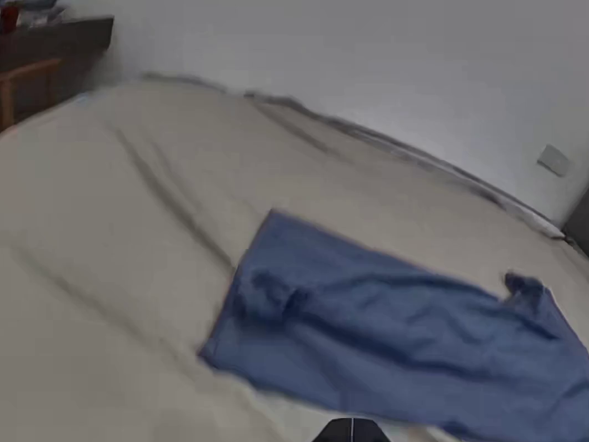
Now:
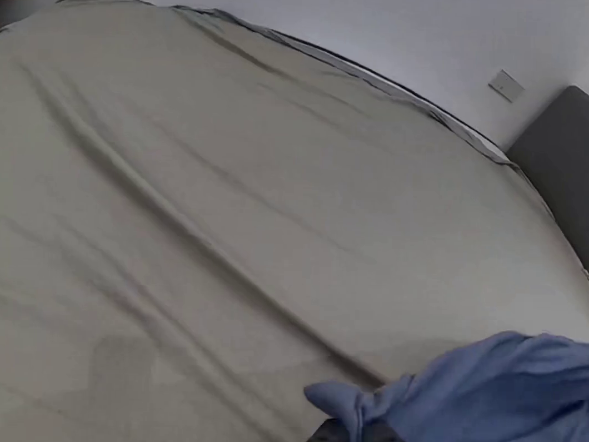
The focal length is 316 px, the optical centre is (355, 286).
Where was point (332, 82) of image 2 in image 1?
[387, 164]
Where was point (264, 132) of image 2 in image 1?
[319, 202]
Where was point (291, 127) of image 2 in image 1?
[345, 200]
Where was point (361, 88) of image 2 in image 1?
[415, 170]
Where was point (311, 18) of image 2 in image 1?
[368, 106]
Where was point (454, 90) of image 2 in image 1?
[506, 170]
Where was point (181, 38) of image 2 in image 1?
[252, 120]
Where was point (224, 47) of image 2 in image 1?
[290, 131]
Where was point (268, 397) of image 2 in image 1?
[287, 412]
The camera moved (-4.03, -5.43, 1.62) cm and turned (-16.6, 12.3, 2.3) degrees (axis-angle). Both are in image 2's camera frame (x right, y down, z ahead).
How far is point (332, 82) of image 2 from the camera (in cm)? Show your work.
In image 1: (387, 164)
Lens distortion: too large to triangulate
Depth ≈ 72.7 cm
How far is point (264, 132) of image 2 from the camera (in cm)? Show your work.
In image 1: (319, 202)
Lens distortion: too large to triangulate
Depth ≈ 44.5 cm
